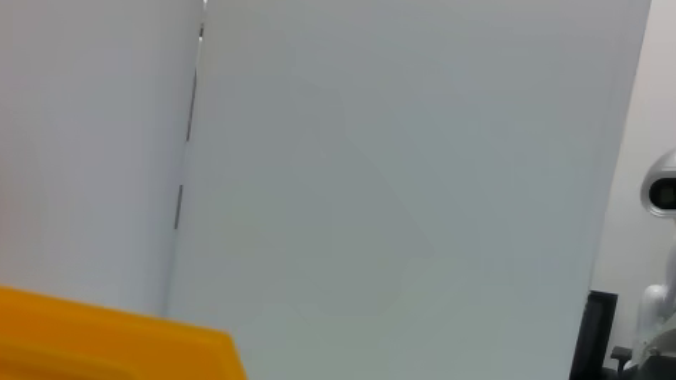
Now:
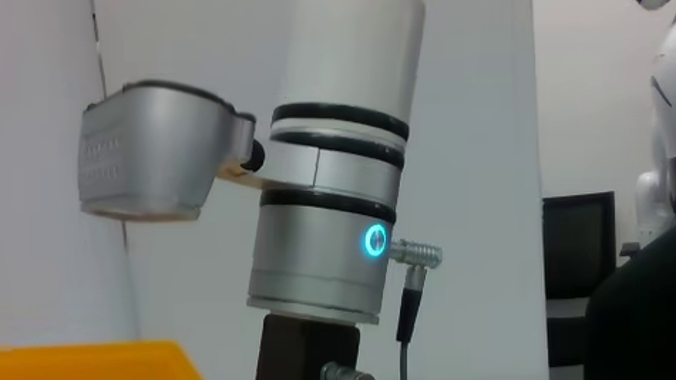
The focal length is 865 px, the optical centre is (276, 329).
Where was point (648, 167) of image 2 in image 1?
[659, 281]
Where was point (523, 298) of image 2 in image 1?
[547, 377]
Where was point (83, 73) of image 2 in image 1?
[183, 52]
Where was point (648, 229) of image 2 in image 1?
[643, 339]
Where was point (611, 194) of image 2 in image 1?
[615, 297]
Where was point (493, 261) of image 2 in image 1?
[528, 335]
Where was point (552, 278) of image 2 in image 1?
hidden
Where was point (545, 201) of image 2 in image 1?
hidden
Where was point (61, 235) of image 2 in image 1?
[124, 201]
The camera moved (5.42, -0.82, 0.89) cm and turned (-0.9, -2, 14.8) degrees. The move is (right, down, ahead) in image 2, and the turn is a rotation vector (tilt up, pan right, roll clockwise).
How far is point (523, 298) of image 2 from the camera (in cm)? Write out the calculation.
Match in image 1: (547, 377)
Lens distortion: small
Without the rotation = (547, 377) rotated by (0.9, 2, -14.8) degrees = (582, 288)
Parallax in x = 582 - 523 = 59 px
Pixels from centre = 582 - 276 = 306 px
Depth = (focal length · move right - pixels from centre · move ahead) / parallax = (865 · 5.42 - 306 · 0.89) / 59 = (4688.3 - 272.34) / 59 = 4415.96 / 59 = 74.8 cm
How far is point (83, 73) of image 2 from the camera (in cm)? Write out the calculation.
Match in image 1: (183, 52)
Lens distortion: small
Without the rotation = (183, 52) rotated by (0.9, 2, -14.8) degrees = (143, 68)
Parallax in x = 143 - 83 = 60 px
Pixels from centre = 143 - 276 = -133 px
Depth = (focal length · move right - pixels from centre · move ahead) / parallax = (865 · 5.42 - (-133) · 0.89) / 60 = (4688.3 - (-118.37)) / 60 = 4806.67 / 60 = 80.1 cm
